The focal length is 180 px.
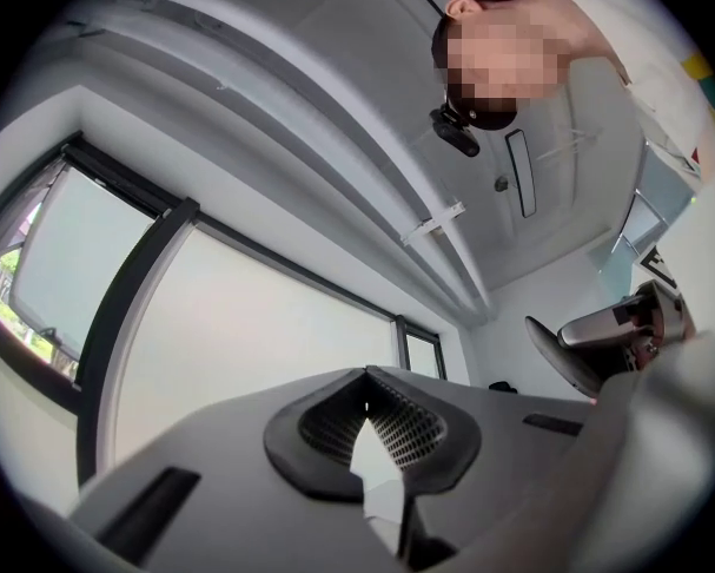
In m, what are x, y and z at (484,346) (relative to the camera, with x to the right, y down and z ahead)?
(1.975, 0.943, 2.346)

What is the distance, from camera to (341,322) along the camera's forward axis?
113.4cm

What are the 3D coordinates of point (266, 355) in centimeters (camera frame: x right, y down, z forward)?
(-40.2, 30.7, 71.7)

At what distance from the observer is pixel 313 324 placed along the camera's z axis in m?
0.97

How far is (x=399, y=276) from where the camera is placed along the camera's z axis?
127.8 centimetres

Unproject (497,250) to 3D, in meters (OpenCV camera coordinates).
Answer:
(2.594, -0.656, 2.738)

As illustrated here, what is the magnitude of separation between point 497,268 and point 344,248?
308.5 cm

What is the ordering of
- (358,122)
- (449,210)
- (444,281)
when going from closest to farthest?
(358,122)
(449,210)
(444,281)

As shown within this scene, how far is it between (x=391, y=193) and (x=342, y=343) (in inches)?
35.54

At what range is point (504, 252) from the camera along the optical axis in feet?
8.62

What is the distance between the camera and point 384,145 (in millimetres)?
646

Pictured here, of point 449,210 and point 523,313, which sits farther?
point 523,313

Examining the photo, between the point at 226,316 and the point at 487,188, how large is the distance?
290.8 cm

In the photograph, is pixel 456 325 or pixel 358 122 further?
pixel 456 325

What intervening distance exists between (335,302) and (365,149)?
1569 millimetres

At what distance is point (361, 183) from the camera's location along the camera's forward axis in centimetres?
79.1

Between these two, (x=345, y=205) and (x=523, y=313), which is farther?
(x=523, y=313)

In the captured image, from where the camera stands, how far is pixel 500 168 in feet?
5.19

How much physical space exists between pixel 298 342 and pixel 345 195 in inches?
31.86

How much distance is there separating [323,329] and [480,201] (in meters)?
2.55

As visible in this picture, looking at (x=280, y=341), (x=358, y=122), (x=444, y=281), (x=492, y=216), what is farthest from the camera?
(x=492, y=216)

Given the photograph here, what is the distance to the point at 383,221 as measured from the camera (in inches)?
40.44

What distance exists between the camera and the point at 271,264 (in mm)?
902
